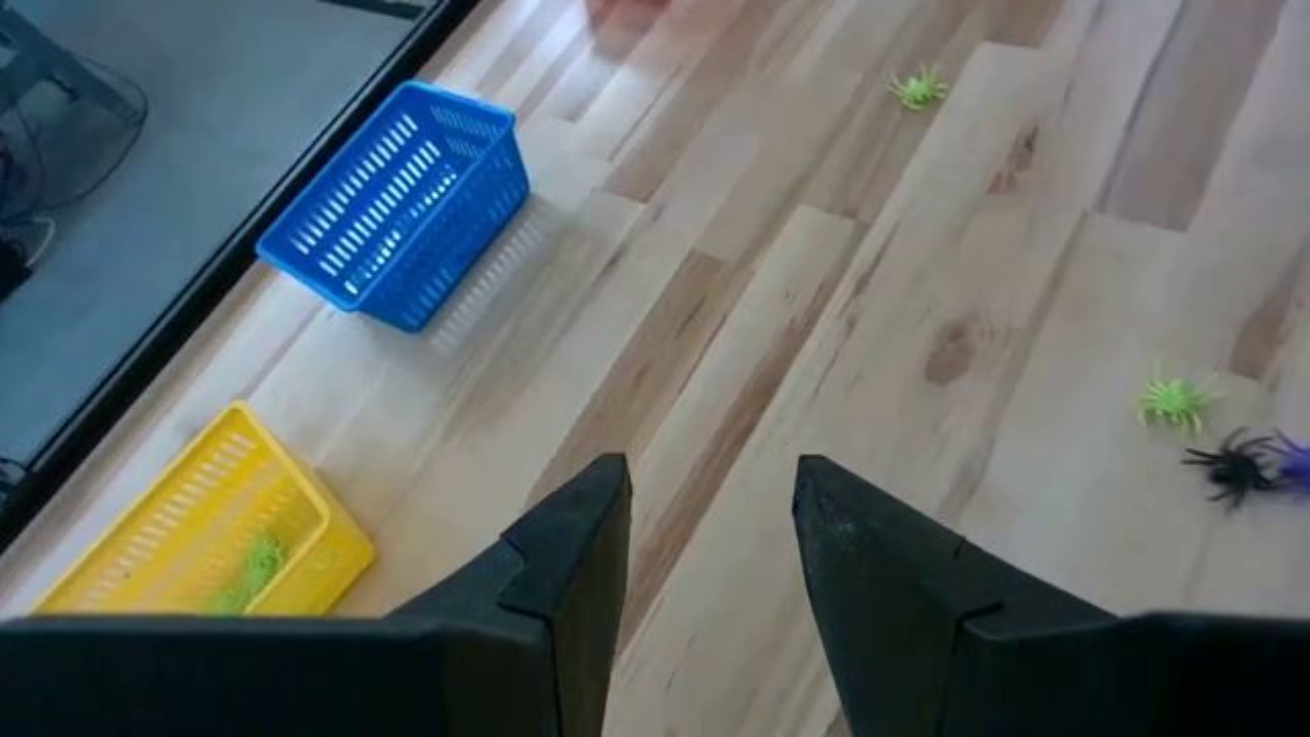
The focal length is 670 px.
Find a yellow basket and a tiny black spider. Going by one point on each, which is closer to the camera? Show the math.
Yellow basket: at (238, 494), depth ~ 37.1 cm
Tiny black spider: at (1235, 463), depth ~ 25.6 cm
Depths: 25.6 < 37.1
Closer to the camera: tiny black spider
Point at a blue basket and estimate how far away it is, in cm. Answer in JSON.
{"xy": [398, 215], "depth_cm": 46.7}
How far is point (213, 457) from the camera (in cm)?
35.7
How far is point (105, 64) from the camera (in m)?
2.882
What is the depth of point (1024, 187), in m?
0.338
